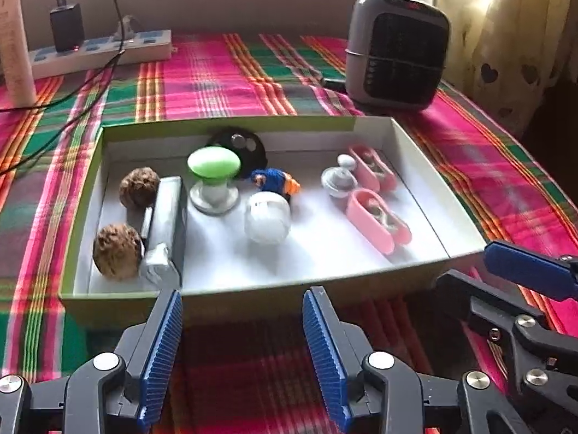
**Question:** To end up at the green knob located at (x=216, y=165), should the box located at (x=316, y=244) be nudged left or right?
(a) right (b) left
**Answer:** (b) left

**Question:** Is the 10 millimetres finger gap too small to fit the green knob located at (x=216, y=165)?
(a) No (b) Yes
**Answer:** (b) Yes

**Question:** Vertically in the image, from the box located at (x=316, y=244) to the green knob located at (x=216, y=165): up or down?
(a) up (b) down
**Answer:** (a) up

